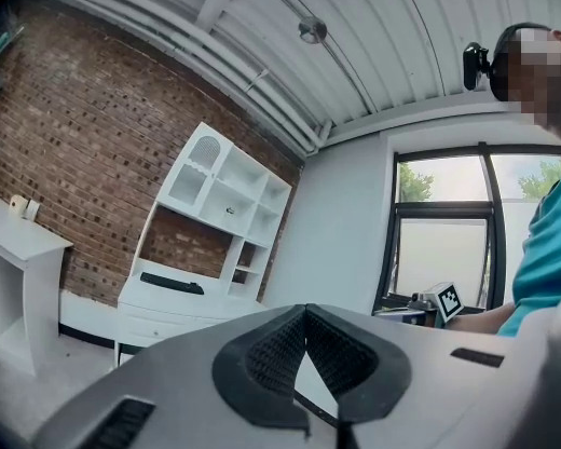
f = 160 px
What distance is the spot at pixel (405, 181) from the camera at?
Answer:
1.40 m
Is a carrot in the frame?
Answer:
no
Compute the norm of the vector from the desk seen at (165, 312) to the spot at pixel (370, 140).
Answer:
2.25 m
